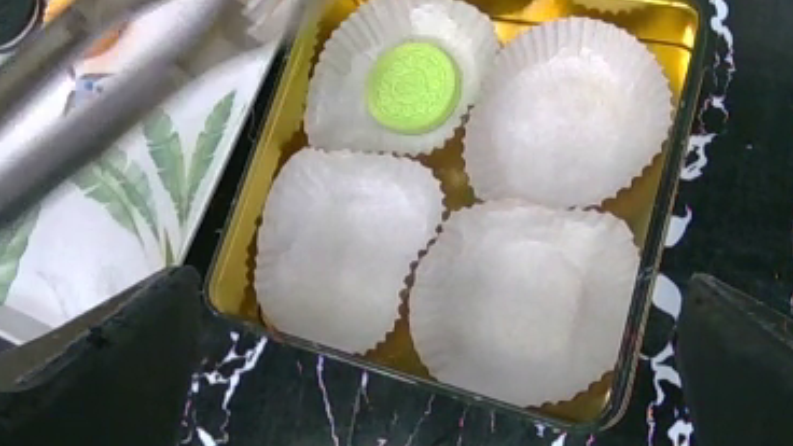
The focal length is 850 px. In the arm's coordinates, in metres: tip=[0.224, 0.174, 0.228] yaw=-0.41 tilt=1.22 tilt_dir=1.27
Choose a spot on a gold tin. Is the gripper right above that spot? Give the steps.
Gold tin: pixel (664, 197)
Going straight down, the gripper lands at: (581, 391)
Offset right in the image ≈ 0.037 m
Offset up in the image ≈ 0.067 m
Image right, in the arm's axes = (cos(yaw), sin(yaw)) = (cos(-0.41), sin(-0.41)) = (0.917, -0.399)
Image up, in the arm's axes = (-sin(yaw), cos(yaw)) = (0.399, 0.917)
Move = offset right × image right + offset up × image up = 0.037 × (0.917, -0.399) + 0.067 × (0.399, 0.917) = (0.061, 0.047) m
Goal = tip + move = (0.224, 0.174) + (0.061, 0.047) = (0.285, 0.221) m
Length of the move = √(0.061² + 0.047²) = 0.077 m
Lined up (within 0.02 m)? 0.077 ≥ 0.02, so no
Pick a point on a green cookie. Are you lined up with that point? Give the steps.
Green cookie: pixel (414, 87)
Going straight down, the gripper lands at: (581, 391)
Offset right in the image ≈ -0.069 m
Offset up in the image ≈ 0.141 m
Image right, in the arm's axes = (cos(yaw), sin(yaw)) = (cos(-0.41), sin(-0.41)) = (0.917, -0.399)
Image up, in the arm's axes = (-sin(yaw), cos(yaw)) = (0.399, 0.917)
Move = offset right × image right + offset up × image up = -0.069 × (0.917, -0.399) + 0.141 × (0.399, 0.917) = (-0.007, 0.157) m
Goal = tip + move = (0.224, 0.174) + (-0.007, 0.157) = (0.217, 0.331) m
Length of the move = √((-0.007)² + 0.157²) = 0.157 m
Lined up (within 0.02 m)? 0.157 ≥ 0.02, so no
